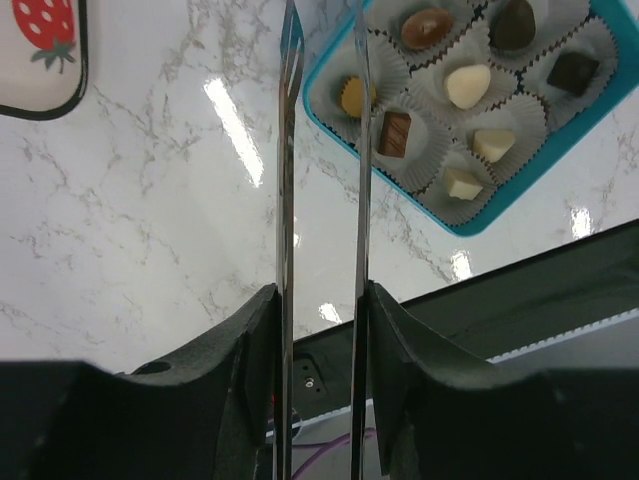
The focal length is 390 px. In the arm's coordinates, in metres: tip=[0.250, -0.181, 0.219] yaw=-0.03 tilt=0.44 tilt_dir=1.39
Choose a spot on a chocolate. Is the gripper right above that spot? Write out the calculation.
Chocolate: pixel (468, 84)
Where the gripper would land: (305, 158)
Error right in the picture ≈ 0.126 m
Error up in the picture ≈ 0.061 m
Picture right, in the arm's axes = (cos(yaw), sin(yaw)) = (cos(-0.03), sin(-0.03)) = (1.000, -0.030)
Picture up, in the arm's axes = (-sin(yaw), cos(yaw)) = (0.030, 1.000)
Move = error right × picture right + error up × picture up = 0.126 × (1.000, -0.030) + 0.061 × (0.030, 1.000) = (0.128, 0.057) m
Goal = tip + move = (0.250, -0.181) + (0.128, 0.057) = (0.378, -0.124) m
Distance to move = √(0.128² + 0.057²) = 0.140 m
Lined up (within 0.02 m)? 0.140 ≥ 0.02, so no
